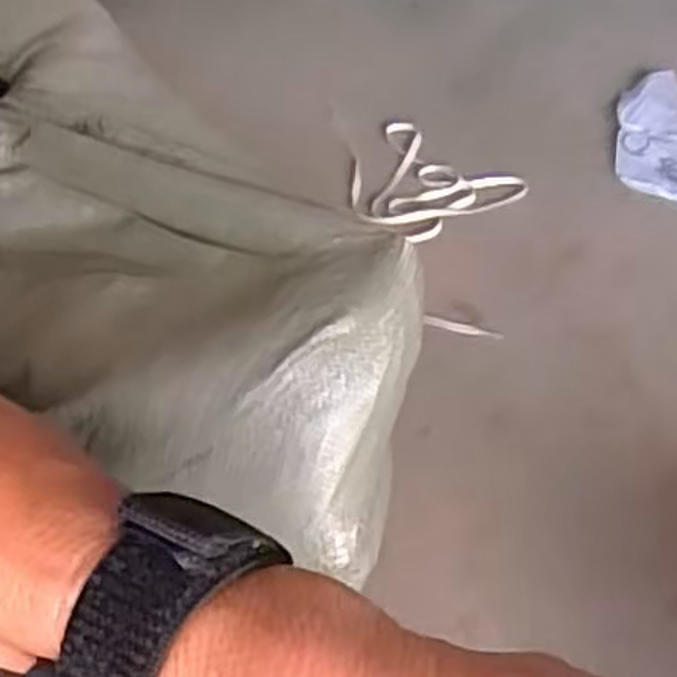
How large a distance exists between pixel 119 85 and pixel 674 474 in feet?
1.801

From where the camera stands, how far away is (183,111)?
0.848 metres

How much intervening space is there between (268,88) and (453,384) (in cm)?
41.4

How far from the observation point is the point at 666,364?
2.809 ft

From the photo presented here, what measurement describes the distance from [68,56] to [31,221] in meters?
0.143

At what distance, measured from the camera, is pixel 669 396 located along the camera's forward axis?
0.830 meters

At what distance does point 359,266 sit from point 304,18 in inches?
24.42

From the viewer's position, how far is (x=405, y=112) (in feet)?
3.651

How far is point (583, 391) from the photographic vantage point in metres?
0.856

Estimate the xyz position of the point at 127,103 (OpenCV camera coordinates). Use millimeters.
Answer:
(-164, -183, 849)

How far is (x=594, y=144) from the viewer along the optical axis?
1059 mm

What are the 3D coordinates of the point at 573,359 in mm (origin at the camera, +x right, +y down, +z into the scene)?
(213, 19, 882)

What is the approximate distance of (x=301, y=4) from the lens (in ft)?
4.065

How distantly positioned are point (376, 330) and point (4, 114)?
1.237ft

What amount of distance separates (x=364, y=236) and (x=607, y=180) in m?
0.424

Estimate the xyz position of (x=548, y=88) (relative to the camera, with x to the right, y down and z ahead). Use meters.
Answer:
(0.234, -0.273, 1.116)

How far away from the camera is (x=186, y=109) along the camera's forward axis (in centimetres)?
85.0

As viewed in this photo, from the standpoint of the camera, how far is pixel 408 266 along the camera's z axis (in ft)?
2.236
